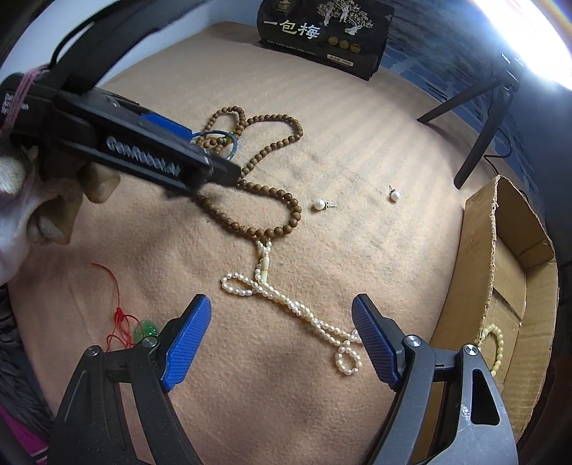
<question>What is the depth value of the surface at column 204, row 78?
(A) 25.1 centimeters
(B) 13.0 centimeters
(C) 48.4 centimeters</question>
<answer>A</answer>
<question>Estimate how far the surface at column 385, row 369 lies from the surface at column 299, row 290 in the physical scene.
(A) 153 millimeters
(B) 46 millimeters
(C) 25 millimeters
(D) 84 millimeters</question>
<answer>D</answer>
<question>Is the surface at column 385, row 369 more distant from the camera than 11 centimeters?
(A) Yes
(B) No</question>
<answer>B</answer>
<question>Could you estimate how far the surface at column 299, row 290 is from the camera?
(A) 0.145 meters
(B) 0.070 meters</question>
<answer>A</answer>
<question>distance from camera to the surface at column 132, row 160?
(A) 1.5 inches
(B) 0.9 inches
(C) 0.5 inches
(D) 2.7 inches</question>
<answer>D</answer>
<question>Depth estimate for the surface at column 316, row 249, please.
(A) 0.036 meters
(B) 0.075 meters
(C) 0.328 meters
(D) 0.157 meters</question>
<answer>D</answer>
